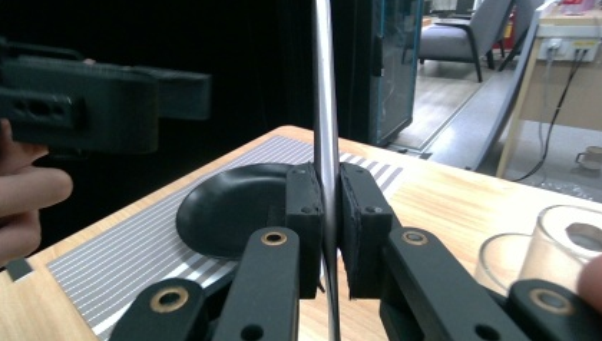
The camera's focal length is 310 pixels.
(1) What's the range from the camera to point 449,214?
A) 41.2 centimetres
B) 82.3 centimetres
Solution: A
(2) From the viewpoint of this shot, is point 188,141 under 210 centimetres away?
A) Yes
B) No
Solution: A
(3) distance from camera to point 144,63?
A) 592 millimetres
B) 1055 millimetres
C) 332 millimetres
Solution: B
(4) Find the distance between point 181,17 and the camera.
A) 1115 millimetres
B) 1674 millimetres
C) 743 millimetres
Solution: A
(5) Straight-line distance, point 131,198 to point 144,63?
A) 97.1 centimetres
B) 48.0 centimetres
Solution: B
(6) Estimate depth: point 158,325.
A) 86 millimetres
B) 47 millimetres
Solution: B
